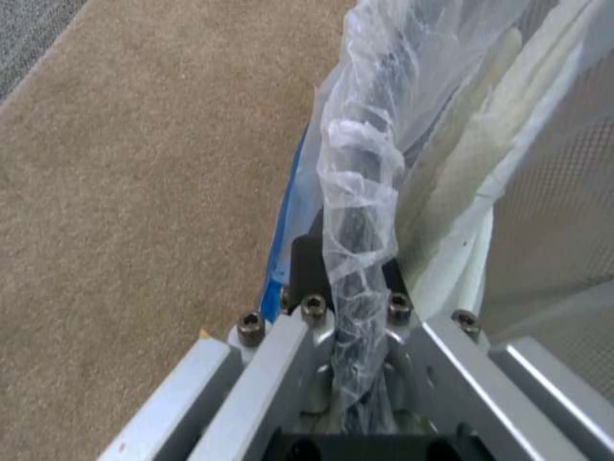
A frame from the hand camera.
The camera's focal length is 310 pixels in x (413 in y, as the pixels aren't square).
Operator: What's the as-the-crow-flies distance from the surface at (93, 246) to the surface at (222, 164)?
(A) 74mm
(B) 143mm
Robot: (B) 143mm
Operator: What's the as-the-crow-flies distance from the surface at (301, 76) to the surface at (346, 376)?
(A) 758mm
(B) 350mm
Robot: (B) 350mm
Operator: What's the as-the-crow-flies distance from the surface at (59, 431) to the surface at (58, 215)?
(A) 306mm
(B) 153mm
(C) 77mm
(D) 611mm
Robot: (B) 153mm
